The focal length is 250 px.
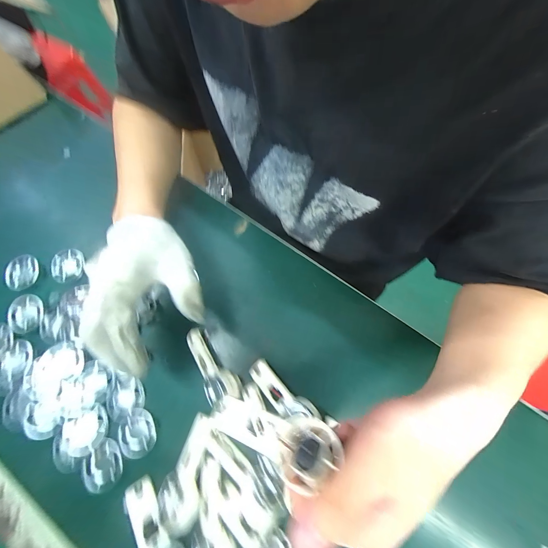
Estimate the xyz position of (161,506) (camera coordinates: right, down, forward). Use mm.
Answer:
(-109, 225, 239)

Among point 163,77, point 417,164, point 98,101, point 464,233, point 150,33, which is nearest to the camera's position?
point 417,164

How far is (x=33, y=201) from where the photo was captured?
1.362ft

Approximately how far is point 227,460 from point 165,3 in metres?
0.451

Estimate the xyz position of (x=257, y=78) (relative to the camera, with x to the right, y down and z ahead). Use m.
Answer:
(-0.014, -0.176, 0.222)

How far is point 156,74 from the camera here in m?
0.299

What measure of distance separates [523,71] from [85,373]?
43.1 centimetres

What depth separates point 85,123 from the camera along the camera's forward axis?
0.638 meters

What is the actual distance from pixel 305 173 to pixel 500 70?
0.579 feet

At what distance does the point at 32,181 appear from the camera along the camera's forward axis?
420 millimetres

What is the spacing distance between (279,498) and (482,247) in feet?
1.016

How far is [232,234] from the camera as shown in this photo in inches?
13.93

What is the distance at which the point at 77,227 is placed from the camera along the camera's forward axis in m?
0.540

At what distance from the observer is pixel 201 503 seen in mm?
239

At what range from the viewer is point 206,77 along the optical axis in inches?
10.09

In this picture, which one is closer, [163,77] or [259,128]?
[259,128]

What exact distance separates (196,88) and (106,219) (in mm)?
506

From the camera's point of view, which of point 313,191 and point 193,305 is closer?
point 193,305

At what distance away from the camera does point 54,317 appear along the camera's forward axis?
31.1cm

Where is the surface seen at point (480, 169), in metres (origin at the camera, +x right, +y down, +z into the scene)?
(0.142, -0.072, 0.170)

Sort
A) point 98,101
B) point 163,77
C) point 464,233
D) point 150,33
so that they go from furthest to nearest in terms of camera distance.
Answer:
1. point 98,101
2. point 163,77
3. point 150,33
4. point 464,233

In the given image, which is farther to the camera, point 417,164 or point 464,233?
point 464,233

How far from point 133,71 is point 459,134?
0.354 meters
